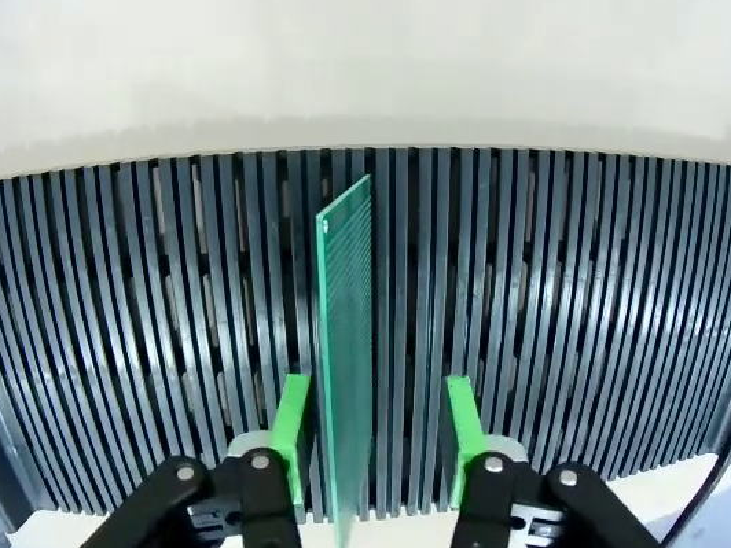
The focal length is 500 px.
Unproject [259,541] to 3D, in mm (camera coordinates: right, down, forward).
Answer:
(-19, 48, 78)

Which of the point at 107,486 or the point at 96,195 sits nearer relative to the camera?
the point at 96,195

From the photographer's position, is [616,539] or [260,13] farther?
[260,13]

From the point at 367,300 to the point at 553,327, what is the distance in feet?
0.283

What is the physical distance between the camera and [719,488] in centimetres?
30.2

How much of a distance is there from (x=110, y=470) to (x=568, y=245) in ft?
0.777

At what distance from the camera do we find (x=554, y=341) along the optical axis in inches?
8.19

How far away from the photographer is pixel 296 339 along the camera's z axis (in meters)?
0.198

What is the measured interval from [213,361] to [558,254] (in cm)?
15.0

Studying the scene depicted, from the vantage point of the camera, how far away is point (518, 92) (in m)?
0.194

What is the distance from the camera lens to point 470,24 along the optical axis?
18.3 centimetres

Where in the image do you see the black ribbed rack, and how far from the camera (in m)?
(138, 338), 0.189 m

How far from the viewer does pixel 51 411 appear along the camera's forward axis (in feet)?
0.637

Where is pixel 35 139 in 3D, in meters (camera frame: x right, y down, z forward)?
(-0.147, -0.060, 0.179)

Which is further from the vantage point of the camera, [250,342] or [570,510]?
[250,342]

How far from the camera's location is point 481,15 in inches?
7.18

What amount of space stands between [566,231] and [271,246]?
0.393 ft

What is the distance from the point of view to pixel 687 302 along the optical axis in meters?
0.212
